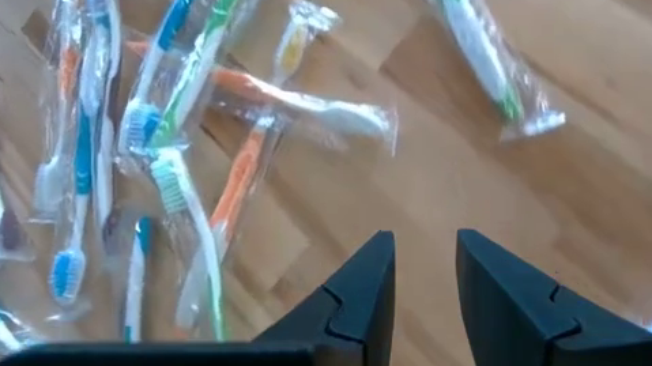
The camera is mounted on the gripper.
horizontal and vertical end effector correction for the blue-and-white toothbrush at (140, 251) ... 0.150m left, then 0.073m down
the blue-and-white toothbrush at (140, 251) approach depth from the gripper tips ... 0.115m
